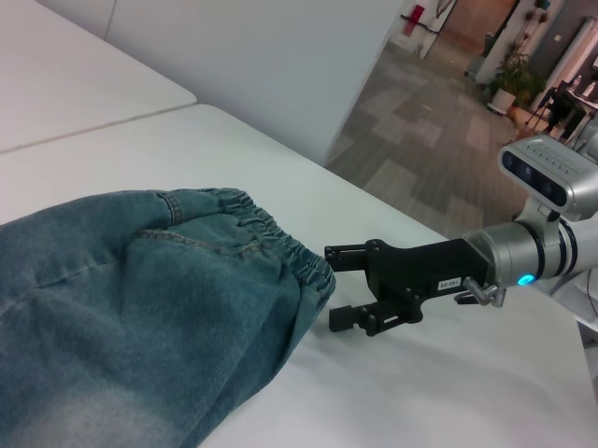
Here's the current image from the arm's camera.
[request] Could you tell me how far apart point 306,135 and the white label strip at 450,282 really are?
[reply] 43.4 centimeters
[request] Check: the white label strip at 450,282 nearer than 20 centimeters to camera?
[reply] no
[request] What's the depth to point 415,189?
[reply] 286.7 centimeters
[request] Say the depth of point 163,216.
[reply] 42.3 centimeters
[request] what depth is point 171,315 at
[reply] 36.5 centimeters
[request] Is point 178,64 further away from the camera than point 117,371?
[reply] yes
